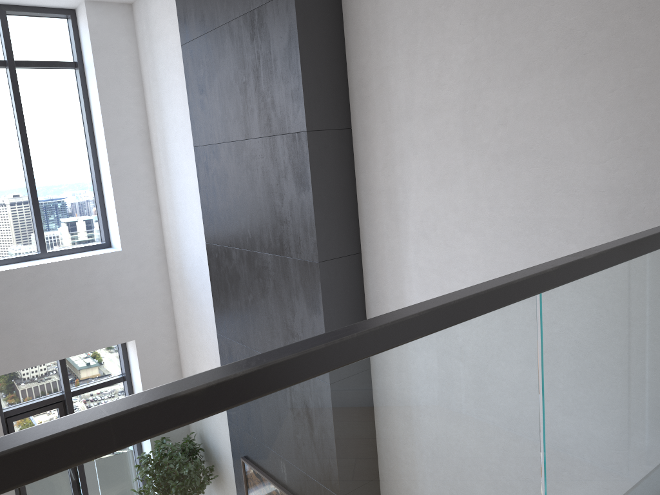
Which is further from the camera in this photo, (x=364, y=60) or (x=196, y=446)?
(x=364, y=60)

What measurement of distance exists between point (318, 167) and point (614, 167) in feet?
5.09

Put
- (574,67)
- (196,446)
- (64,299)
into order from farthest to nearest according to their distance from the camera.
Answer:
1. (64,299)
2. (574,67)
3. (196,446)

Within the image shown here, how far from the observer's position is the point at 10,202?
557 cm

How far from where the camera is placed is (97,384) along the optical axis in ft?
20.2

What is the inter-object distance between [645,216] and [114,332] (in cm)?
510

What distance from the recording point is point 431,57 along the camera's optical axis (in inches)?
108

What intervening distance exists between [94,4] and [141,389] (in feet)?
12.7

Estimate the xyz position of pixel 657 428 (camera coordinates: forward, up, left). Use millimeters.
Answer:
(1778, -564, -1018)

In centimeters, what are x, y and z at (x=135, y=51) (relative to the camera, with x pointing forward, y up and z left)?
(571, 196, 194)

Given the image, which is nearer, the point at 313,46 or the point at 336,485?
the point at 336,485

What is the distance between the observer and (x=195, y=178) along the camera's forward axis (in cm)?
515

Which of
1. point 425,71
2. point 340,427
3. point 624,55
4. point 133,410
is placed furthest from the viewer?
point 425,71

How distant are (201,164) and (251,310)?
1.16 m

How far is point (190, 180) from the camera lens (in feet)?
17.2

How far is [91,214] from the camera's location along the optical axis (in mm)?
6022

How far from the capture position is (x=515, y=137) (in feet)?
8.07

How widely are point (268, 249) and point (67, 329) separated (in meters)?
2.94

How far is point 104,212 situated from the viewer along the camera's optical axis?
5.98 metres

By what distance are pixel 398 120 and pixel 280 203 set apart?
0.90 m

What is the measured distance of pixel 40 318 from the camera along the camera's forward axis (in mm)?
5382

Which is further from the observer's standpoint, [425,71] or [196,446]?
[425,71]

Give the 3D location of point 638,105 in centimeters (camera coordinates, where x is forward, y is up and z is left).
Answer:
(204, 51, -110)
